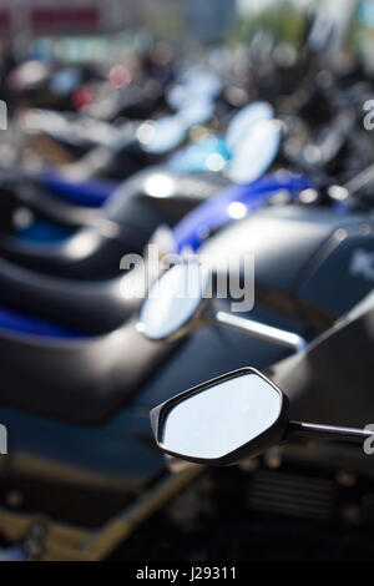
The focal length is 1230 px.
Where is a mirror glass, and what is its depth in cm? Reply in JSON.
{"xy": [222, 418], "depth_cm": 149.1}
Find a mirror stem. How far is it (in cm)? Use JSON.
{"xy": [261, 331], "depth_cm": 174.6}
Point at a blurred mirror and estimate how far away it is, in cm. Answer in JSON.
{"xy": [173, 302], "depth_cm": 190.1}
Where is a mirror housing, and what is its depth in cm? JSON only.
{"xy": [217, 422], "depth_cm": 149.3}
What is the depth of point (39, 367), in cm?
197.4
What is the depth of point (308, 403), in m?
1.686
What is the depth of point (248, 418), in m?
1.445
